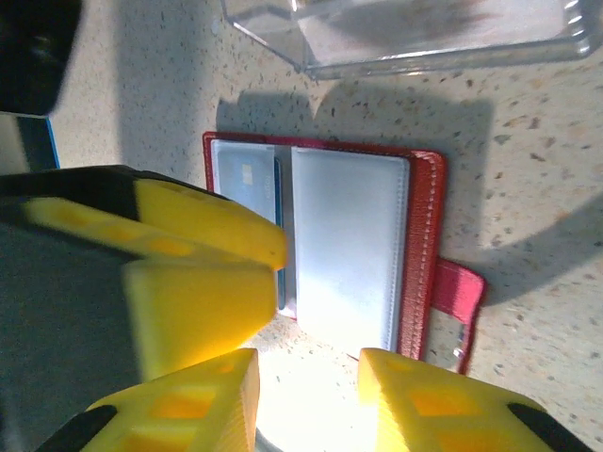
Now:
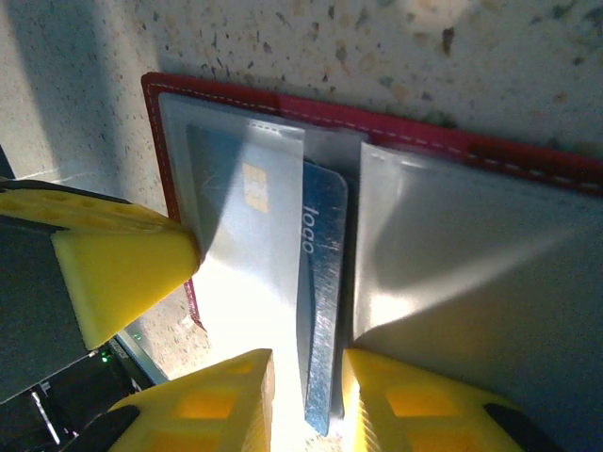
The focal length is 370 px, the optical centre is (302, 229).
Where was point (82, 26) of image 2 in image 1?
[173, 106]
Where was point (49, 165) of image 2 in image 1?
hidden
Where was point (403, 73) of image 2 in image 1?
[321, 123]
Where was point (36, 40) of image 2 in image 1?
[134, 114]
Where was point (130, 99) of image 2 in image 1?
[197, 143]
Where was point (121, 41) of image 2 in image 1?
[198, 113]
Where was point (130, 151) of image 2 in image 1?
[191, 174]
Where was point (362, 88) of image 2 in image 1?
[308, 129]
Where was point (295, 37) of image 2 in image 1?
[284, 111]
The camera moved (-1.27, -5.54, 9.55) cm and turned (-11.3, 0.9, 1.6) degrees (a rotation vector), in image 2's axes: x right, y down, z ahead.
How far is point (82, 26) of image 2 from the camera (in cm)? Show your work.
Match in image 1: (173, 106)
Lens distortion: small
Without the rotation = (173, 106) rotated by (11.3, -0.9, -1.6) degrees = (149, 21)
Shift in x = 149 − 82 = 67 px
Pixels from centre = 149 − 302 = -153 px
Depth = (focal length × move right − pixels from centre × move ahead) ÷ shift = (370 × (-1.27) − (-153) × 9.55) ÷ 67 = (-469.9 − (-1461.15)) ÷ 67 = 991.25 ÷ 67 = 14.8 cm
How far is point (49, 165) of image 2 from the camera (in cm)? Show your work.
Match in image 1: hidden, so can't triangulate
Depth by eye ≈ 29.3 cm
